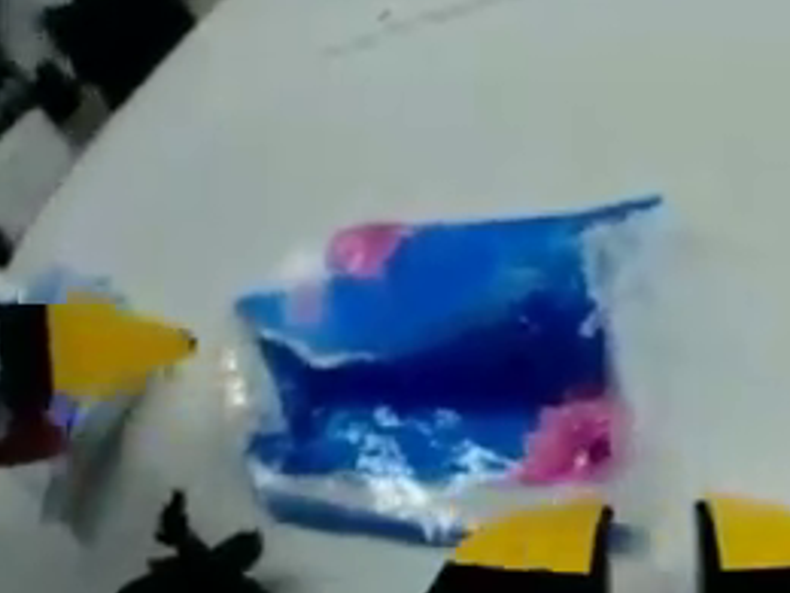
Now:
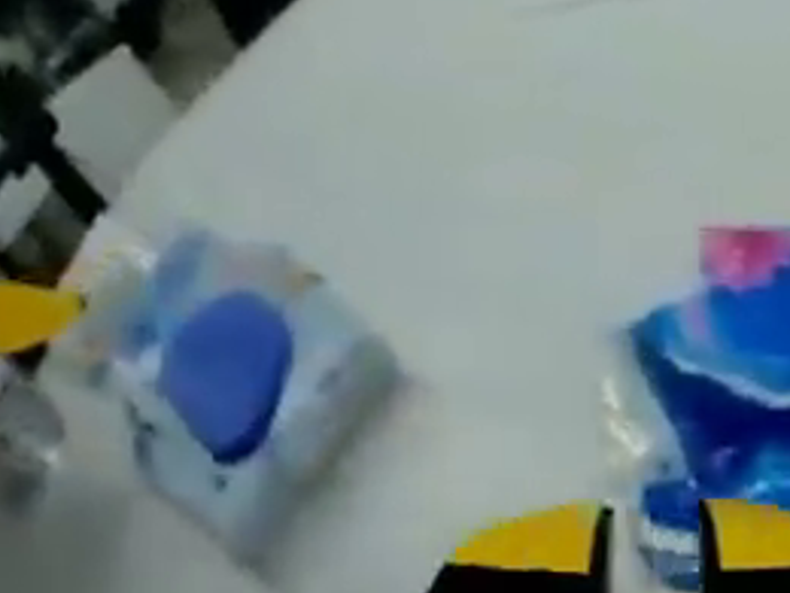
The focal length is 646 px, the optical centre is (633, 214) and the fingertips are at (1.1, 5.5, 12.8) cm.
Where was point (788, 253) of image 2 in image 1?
[394, 244]
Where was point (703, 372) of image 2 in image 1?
[279, 338]
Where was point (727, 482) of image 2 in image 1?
[314, 437]
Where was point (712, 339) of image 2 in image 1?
[320, 316]
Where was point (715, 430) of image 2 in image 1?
[310, 391]
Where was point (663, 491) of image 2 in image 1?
[266, 441]
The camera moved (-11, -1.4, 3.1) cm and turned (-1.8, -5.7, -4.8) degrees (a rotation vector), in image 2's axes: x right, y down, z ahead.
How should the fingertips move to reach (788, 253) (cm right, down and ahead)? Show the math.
In image 1: (394, 244)
Lens distortion: small
Without the rotation = (394, 244) rotated by (1.8, 5.7, 4.8) degrees = (464, 206)
Parallax in x = 464 - 788 = -324 px
Pixels from centre = 464 - 633 = -169 px
Depth = (focal length * move right - pixels from centre * move ahead) / parallax = (646 * (-11) - (-169) * 3.1) / (-324) = (-7106 - (-523.9)) / (-324) = -6582.1 / (-324) = 20.3 cm
Right of the camera = (x - centre x) * depth / focal length = (788 - 633) * 20.3 / 646 = 4.9 cm
Down from the camera = (y - centre y) * depth / focal length = (253 - 214) * 20.3 / 646 = 1.2 cm
From the fingertips = (right, down, depth) - fingertips = (4.9, 1.2, 20.3) - (1.1, 5.5, 12.8) = (3.8, -4.3, 7.5) cm
Between the fingers? no
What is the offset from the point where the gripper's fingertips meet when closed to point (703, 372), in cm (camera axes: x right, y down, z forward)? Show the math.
In image 1: (279, 338)
Lens distortion: too large to triangulate
Depth by eye ~ 15.4 cm
Right of the camera = (x - centre x) * depth / focal length = (703 - 633) * 15.4 / 646 = 1.7 cm
Down from the camera = (y - centre y) * depth / focal length = (372 - 214) * 15.4 / 646 = 3.8 cm
From the fingertips = (right, down, depth) - fingertips = (1.7, 3.8, 15.4) - (1.1, 5.5, 12.8) = (0.6, -1.7, 2.6) cm
Between the fingers? no
